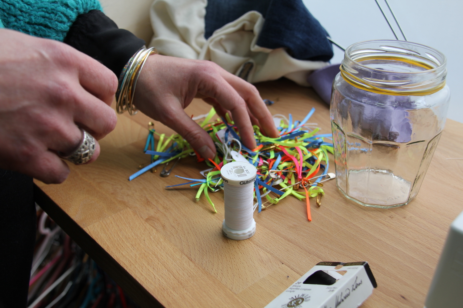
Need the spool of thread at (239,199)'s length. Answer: approximately 6.0 cm
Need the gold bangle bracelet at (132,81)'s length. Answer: approximately 6.9 cm
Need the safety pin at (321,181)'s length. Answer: approximately 5.6 cm
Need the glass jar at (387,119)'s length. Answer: approximately 14.2 cm
